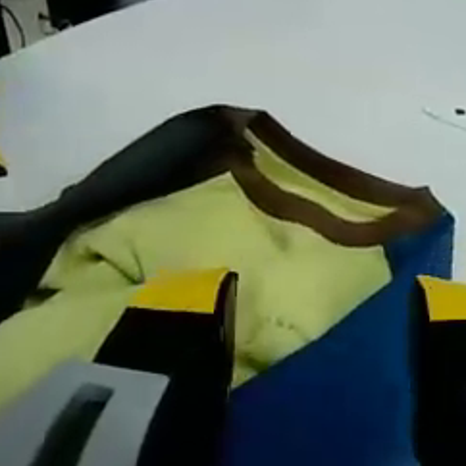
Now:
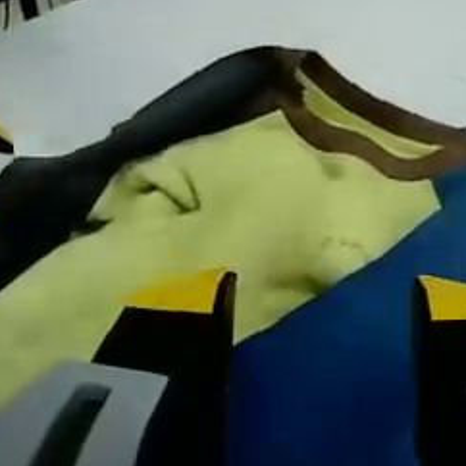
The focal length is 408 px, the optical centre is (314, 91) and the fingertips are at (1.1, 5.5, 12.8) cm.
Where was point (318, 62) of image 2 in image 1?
[268, 122]
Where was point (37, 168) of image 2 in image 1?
[4, 222]
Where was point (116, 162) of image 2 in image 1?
[69, 226]
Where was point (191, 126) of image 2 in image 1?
[148, 183]
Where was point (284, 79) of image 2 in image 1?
[233, 140]
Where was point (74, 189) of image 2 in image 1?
[40, 243]
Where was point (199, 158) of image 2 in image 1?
[145, 227]
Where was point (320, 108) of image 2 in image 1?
[271, 170]
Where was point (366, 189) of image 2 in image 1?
[315, 259]
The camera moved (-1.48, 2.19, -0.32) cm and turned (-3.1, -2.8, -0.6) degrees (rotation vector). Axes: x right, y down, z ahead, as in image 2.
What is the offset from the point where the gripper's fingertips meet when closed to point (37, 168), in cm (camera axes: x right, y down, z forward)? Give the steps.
In image 1: (4, 222)
Lens distortion: too large to triangulate
Depth ~ 19.9 cm
Right of the camera ~ -16.5 cm
Down from the camera ~ 4.6 cm
From the fingertips = (right, down, depth) - fingertips = (-16.5, 4.6, 19.9) - (1.1, 5.5, 12.8) = (-17.6, -0.9, 7.1) cm
Would the fingertips close on that exact spot? no
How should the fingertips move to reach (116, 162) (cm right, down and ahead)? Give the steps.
In image 1: (69, 226)
Lens distortion: too large to triangulate
Depth ~ 20.9 cm
Right of the camera ~ -11.2 cm
Down from the camera ~ 4.0 cm
From the fingertips = (right, down, depth) - fingertips = (-11.2, 4.0, 20.9) - (1.1, 5.5, 12.8) = (-12.3, -1.5, 8.1) cm
Would the fingertips close on that exact spot? no
